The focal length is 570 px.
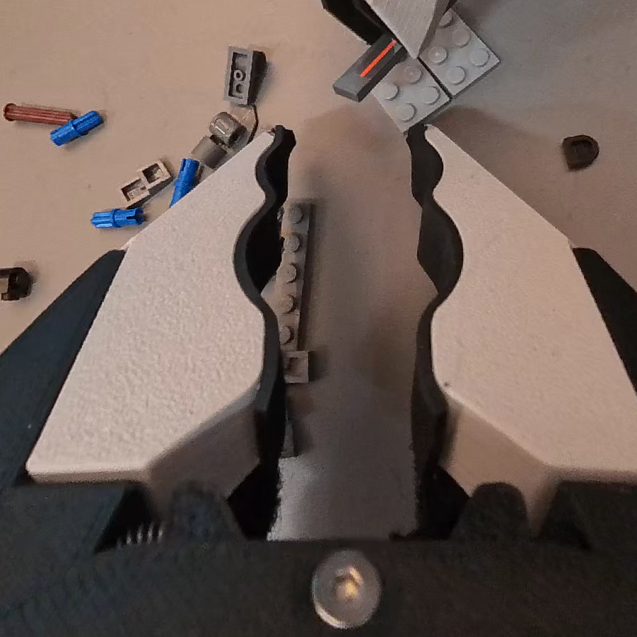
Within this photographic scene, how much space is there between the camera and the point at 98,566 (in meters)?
0.058

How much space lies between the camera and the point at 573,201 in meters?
0.141

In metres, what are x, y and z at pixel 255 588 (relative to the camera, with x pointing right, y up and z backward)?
(-0.005, -0.022, -0.056)

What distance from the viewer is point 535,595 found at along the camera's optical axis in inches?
2.14

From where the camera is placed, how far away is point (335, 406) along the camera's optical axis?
157 millimetres

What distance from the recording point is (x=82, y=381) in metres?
0.077

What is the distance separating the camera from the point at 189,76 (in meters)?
0.168

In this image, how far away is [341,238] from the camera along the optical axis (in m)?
0.157

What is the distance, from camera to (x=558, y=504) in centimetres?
6.6

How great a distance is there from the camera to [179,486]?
0.234 ft
